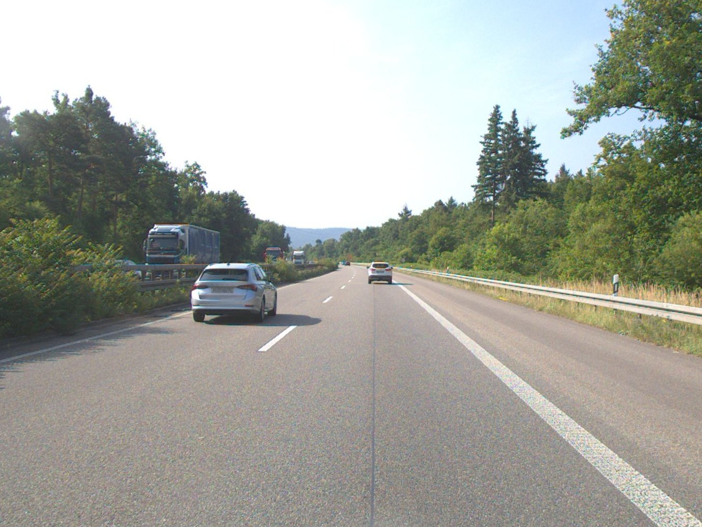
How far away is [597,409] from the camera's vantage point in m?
9.05

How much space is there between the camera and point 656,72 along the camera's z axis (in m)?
29.4

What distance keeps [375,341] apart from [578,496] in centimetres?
1127

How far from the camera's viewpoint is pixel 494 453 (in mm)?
6929

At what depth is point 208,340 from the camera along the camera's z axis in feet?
54.7

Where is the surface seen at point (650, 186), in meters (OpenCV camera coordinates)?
(12.38, -3.06, 33.81)

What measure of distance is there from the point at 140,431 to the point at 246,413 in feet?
4.24

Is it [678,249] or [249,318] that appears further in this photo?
[678,249]

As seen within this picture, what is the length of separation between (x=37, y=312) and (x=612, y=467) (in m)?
12.6

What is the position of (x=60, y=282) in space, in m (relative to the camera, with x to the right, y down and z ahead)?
(-5.93, 0.37, 17.37)

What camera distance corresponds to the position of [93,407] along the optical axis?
8.97m

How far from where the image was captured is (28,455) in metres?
6.80

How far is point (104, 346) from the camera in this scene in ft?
50.4

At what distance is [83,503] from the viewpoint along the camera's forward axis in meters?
5.46

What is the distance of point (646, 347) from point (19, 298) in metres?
11.8

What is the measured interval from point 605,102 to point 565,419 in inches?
1086

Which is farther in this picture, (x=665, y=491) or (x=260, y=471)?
(x=260, y=471)

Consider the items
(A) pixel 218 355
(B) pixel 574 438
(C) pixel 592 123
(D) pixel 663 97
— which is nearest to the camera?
(B) pixel 574 438

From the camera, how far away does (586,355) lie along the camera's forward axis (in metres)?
14.5

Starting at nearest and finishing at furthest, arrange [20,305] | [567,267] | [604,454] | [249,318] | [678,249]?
[604,454] < [20,305] < [249,318] < [678,249] < [567,267]

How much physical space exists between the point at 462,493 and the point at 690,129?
35863 mm

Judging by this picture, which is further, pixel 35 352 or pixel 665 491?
pixel 35 352

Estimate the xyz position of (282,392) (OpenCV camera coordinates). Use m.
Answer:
(-0.82, 1.49, 10.18)
